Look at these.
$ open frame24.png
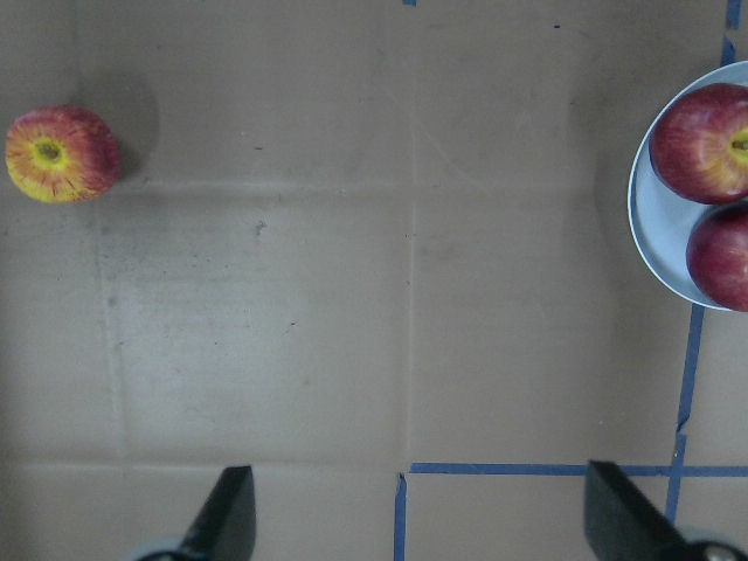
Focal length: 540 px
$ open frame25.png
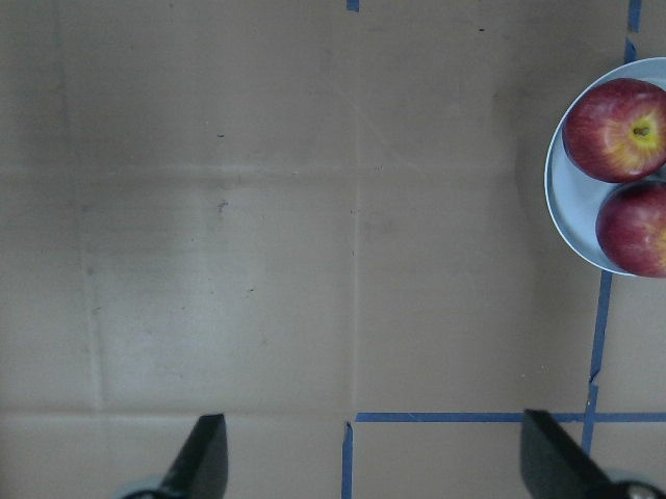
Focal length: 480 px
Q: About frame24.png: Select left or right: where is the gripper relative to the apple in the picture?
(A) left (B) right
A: B
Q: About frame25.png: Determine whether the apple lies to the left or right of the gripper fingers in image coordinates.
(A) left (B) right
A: B
